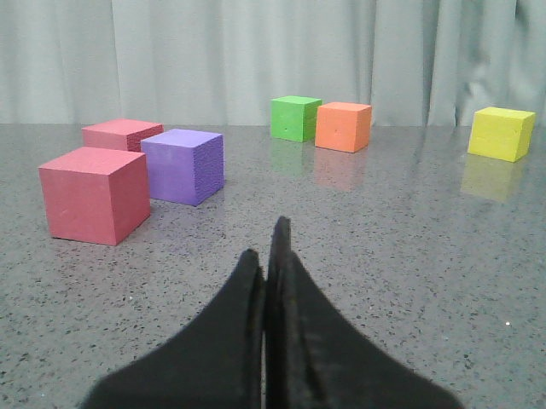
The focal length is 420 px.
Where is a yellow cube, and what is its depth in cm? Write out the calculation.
Location: (501, 131)
Edge pixels: (472, 127), (529, 138)
Size in pixels = sqrt((529 - 472)^2 + (138 - 127)^2) = 58 px
True size ≈ 7.7 cm
Depth = focal length * true size / size in pixels = 420 * 7.7 / 58 = 55.8 cm
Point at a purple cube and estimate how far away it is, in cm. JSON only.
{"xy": [184, 158], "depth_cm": 39.8}
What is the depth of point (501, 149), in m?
0.574
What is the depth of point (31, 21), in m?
0.700
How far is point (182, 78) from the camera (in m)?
0.733
